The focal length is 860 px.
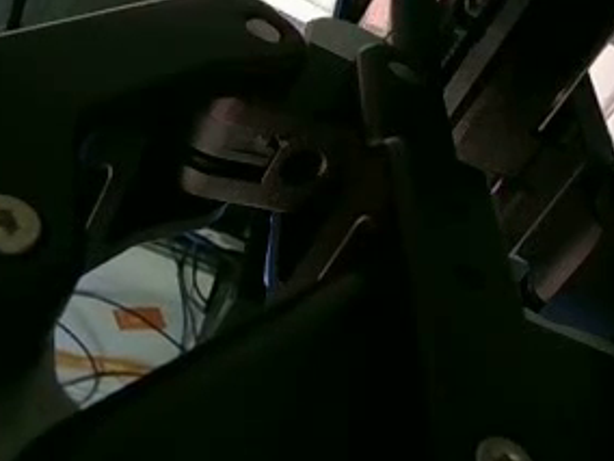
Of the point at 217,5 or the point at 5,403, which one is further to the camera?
the point at 217,5

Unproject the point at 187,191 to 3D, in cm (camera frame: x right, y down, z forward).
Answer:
(-1.5, -0.5, 10.9)

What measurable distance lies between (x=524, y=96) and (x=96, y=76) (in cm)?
6.7

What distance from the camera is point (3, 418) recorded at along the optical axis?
7.6 centimetres

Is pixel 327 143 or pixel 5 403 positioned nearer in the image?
pixel 5 403

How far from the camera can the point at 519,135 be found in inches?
5.24

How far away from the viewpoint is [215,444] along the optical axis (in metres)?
0.070

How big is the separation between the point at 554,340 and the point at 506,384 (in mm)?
17

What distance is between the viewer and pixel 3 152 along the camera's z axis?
8.2 cm

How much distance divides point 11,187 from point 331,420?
0.035 metres

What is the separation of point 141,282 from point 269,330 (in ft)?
4.963

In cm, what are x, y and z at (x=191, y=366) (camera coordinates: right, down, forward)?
(-0.9, 1.1, 7.5)

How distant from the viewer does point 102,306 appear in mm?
1620

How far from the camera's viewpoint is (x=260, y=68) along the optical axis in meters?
0.106

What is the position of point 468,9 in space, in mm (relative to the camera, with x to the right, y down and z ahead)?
(25, -35, 130)

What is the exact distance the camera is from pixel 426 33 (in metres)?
0.126

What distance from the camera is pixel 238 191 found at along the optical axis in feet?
0.367

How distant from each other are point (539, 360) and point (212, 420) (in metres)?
0.035

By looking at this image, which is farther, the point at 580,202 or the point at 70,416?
the point at 580,202

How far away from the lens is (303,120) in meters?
0.110

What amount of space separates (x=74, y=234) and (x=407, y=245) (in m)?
0.032
